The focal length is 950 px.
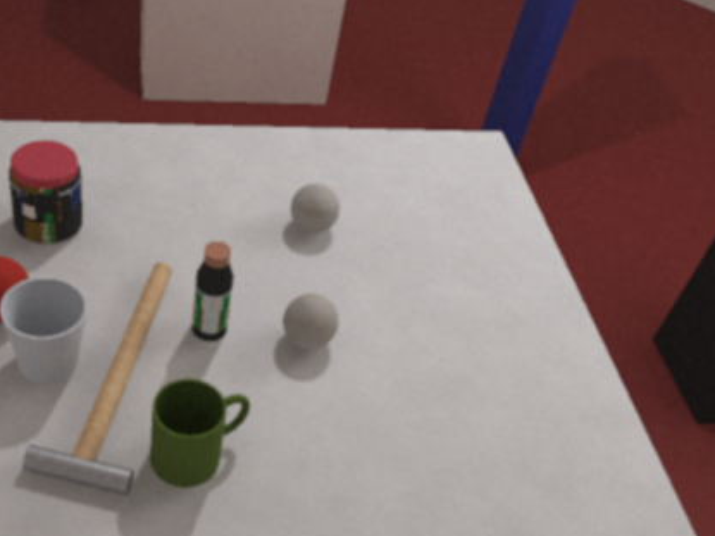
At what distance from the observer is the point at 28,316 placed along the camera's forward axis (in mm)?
1030

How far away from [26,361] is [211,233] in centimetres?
34.0

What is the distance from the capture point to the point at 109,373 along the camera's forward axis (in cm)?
102.4

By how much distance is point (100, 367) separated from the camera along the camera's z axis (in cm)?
105.6

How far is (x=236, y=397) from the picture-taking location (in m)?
0.967

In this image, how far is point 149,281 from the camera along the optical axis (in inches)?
44.69

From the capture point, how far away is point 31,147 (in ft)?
3.766

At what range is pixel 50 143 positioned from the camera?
1159mm

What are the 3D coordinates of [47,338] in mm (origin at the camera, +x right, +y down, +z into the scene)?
(-321, 73, 954)

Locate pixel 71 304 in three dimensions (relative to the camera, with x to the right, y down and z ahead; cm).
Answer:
(-31.8, 4.0, 102.7)

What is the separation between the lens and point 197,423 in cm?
100.4

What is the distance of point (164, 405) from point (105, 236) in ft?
1.091

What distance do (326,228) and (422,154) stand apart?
27.2cm

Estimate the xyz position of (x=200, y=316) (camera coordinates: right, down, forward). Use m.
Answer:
(-0.183, 0.056, 1.089)

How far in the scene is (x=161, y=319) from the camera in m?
1.126
